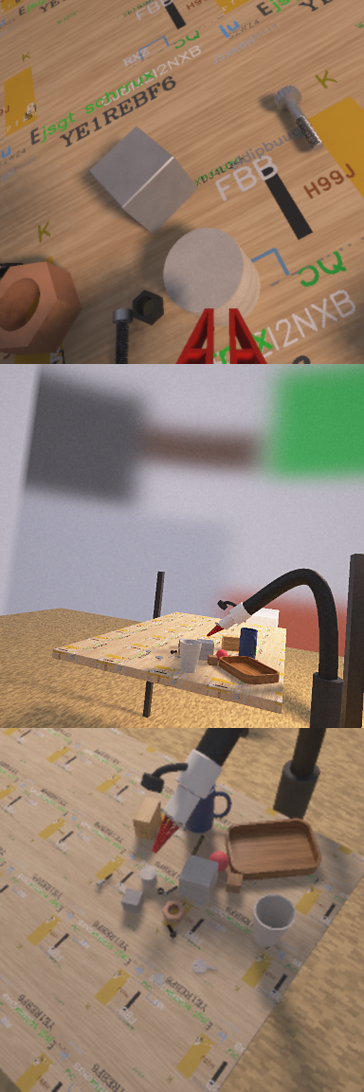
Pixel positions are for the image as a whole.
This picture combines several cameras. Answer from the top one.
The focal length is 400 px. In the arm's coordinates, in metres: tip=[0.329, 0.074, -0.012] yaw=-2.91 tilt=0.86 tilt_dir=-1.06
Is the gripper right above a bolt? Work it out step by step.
Bolt: at (122, 349)
Going straight down, the gripper lands at: (266, 347)
Gap right in the picture ≈ -0.064 m
Gap up in the picture ≈ 0.001 m
Picture right, in the arm's axes = (cos(yaw), sin(yaw)) = (cos(-2.91), sin(-2.91)) = (-0.973, -0.230)
Picture up, in the arm's axes = (-sin(yaw), cos(yaw)) = (0.230, -0.973)
Move = gap right × picture right + gap up × picture up = -0.064 × (-0.973, -0.230) + 0.001 × (0.230, -0.973) = (0.063, 0.014) m
Target = tip + move = (0.329, 0.074) + (0.063, 0.014) = (0.392, 0.088) m
Distance to move = √(0.063² + 0.014²) = 0.065 m
Lined up (within 0.02 m)? 0.065 ≥ 0.02, so no
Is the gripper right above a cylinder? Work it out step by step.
Cylinder: at (210, 275)
Going straight down, the gripper lands at: (266, 347)
Gap right in the picture ≈ -0.014 m
Gap up in the picture ≈ 0.023 m
Picture right, in the arm's axes = (cos(yaw), sin(yaw)) = (cos(-2.91), sin(-2.91)) = (-0.973, -0.230)
Picture up, in the arm's axes = (-sin(yaw), cos(yaw)) = (0.230, -0.973)
Move = gap right × picture right + gap up × picture up = -0.014 × (-0.973, -0.230) + 0.023 × (0.230, -0.973) = (0.019, -0.019) m
Target = tip + move = (0.329, 0.074) + (0.019, -0.019) = (0.348, 0.055) m
Distance to move = √(0.019² + (-0.019)²) = 0.027 m
Lined up (within 0.02 m)? 0.027 ≥ 0.02, so no
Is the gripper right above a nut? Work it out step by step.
Nut: at (140, 304)
Going straight down, the gripper lands at: (266, 347)
Gap right in the picture ≈ -0.058 m
Gap up in the picture ≈ 0.020 m
Picture right, in the arm's axes = (cos(yaw), sin(yaw)) = (cos(-2.91), sin(-2.91)) = (-0.973, -0.230)
Picture up, in the arm's axes = (-sin(yaw), cos(yaw)) = (0.230, -0.973)
Move = gap right × picture right + gap up × picture up = -0.058 × (-0.973, -0.230) + 0.020 × (0.230, -0.973) = (0.061, -0.006) m
Target = tip + move = (0.329, 0.074) + (0.061, -0.006) = (0.390, 0.068) m
Distance to move = √(0.061² + (-0.006)²) = 0.061 m
Lined up (within 0.02 m)? 0.061 ≥ 0.02, so no
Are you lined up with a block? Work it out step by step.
Block: at (145, 179)
Going straight down, the gripper lands at: (266, 347)
Gap right in the picture ≈ -0.046 m
Gap up in the picture ≈ 0.068 m
Picture right, in the arm's axes = (cos(yaw), sin(yaw)) = (cos(-2.91), sin(-2.91)) = (-0.973, -0.230)
Picture up, in the arm's axes = (-sin(yaw), cos(yaw)) = (0.230, -0.973)
Move = gap right × picture right + gap up × picture up = -0.046 × (-0.973, -0.230) + 0.068 × (0.230, -0.973) = (0.060, -0.056) m
Target = tip + move = (0.329, 0.074) + (0.060, -0.056) = (0.389, 0.018) m
Distance to move = √(0.060² + (-0.056)²) = 0.082 m
Lined up (within 0.02 m)? 0.082 ≥ 0.02, so no
